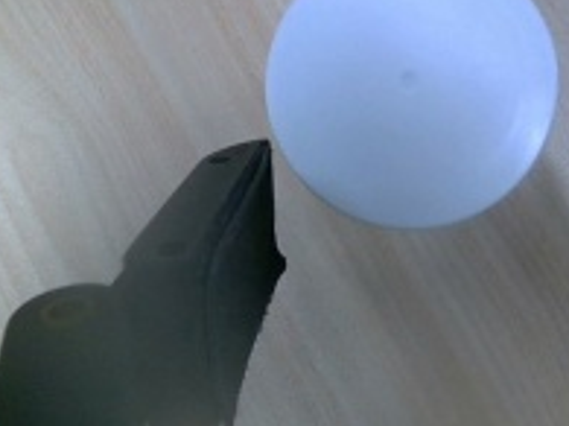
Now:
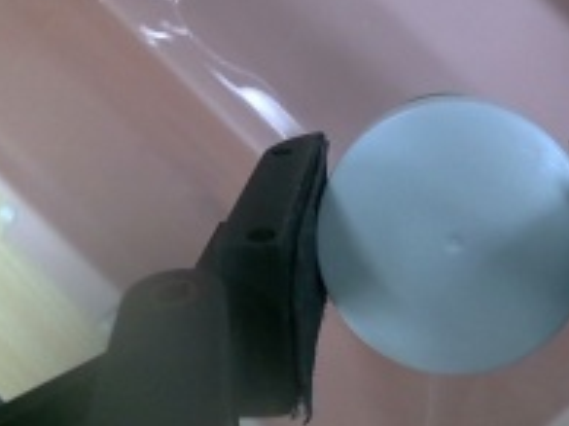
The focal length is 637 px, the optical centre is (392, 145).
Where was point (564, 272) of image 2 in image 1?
moved
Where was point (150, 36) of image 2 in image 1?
out of view
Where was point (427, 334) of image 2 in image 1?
moved
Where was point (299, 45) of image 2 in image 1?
out of view
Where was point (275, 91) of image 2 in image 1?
out of view
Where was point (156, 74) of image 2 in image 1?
out of view
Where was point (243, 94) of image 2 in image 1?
out of view
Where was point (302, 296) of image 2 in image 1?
on the gripper
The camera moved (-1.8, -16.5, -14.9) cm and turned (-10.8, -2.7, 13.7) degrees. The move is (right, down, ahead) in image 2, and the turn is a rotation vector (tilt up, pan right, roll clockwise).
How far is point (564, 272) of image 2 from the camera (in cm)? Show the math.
Same point in image 1: it moved, so can't triangulate
Depth by eye ≈ 8.9 cm
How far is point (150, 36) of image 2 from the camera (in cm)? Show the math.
Same point in image 1: out of view, so can't triangulate
Depth by eye ≈ 26.6 cm
